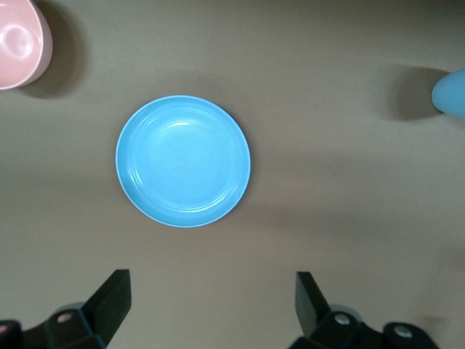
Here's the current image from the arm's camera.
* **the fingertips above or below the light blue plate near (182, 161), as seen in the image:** Below.
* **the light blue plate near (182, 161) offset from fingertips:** Left by 3 inches, up by 2 inches, forward by 11 inches.
